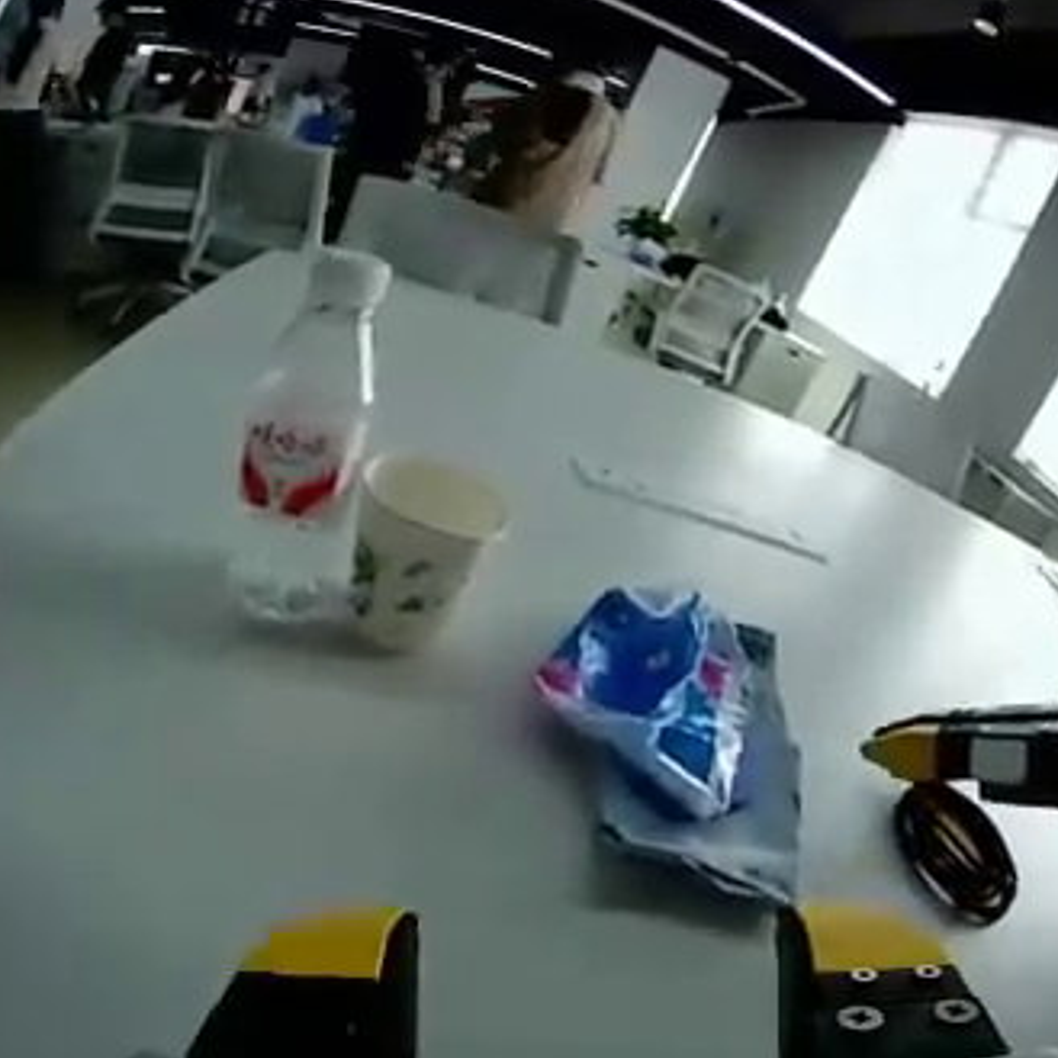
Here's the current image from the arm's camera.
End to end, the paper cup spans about 3.6 in.
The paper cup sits 11.2 in from the camera.
